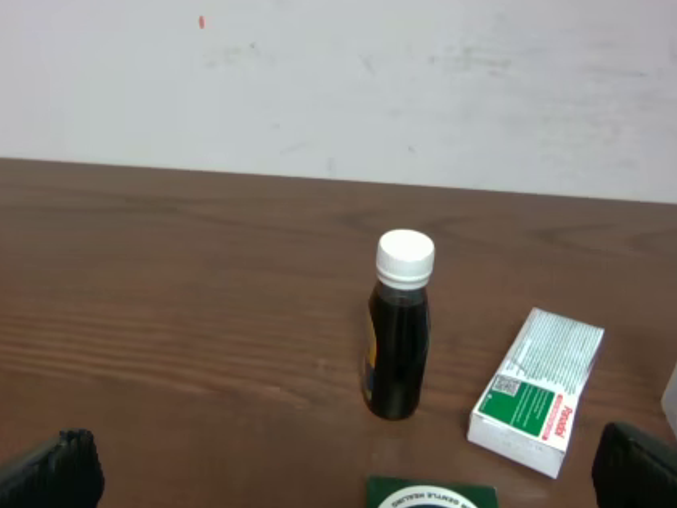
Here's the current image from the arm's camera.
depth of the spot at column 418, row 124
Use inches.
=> I'd say 22.8 inches.
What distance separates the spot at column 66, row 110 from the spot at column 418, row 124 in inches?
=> 16.0 inches
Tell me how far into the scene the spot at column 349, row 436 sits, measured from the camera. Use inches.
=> Looks like 11.9 inches.
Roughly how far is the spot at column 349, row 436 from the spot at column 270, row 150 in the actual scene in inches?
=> That's roughly 15.5 inches.
